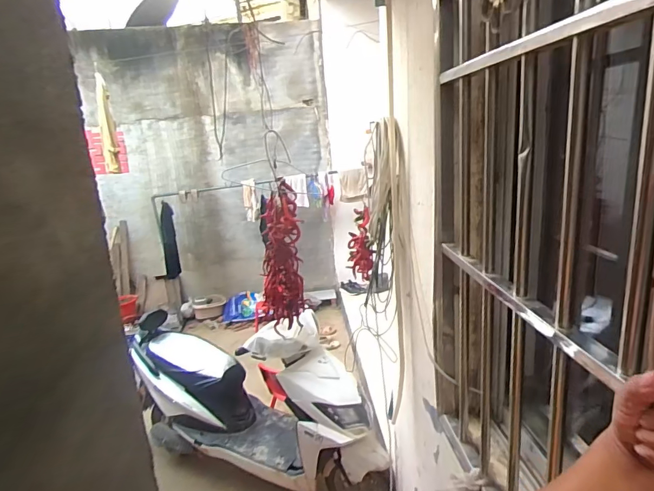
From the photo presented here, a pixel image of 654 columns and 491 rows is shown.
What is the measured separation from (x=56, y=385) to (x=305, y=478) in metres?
1.315

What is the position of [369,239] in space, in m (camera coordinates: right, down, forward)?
(0.150, -0.020, 1.494)

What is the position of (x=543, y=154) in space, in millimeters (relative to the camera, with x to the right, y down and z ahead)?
(329, -138, 643)

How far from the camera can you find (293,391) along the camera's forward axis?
194.3 cm

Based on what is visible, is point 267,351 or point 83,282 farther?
point 267,351

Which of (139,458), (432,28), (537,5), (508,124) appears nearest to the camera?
(537,5)

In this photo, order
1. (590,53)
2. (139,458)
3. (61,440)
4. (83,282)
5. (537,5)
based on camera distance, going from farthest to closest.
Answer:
(139,458) → (83,282) → (61,440) → (537,5) → (590,53)

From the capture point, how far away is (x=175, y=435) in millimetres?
2424

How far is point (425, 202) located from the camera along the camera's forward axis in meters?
1.159

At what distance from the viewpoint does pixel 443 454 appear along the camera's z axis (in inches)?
48.35

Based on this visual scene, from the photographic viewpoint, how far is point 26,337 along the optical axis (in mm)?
1029

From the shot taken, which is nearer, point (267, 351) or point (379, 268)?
point (379, 268)

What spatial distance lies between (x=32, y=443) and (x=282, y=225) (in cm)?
89.6

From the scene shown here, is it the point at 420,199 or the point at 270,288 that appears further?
the point at 270,288

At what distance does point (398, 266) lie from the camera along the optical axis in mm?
1476

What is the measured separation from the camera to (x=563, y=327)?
59.8 centimetres

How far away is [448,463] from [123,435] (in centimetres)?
98.9

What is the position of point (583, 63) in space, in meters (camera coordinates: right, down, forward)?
(0.312, -0.221, 0.515)

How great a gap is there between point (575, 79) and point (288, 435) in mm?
2224

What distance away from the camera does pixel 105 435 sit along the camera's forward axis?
4.108 ft

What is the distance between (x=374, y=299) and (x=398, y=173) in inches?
20.10

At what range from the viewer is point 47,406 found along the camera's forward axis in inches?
42.26

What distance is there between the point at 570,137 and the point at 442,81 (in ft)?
1.519
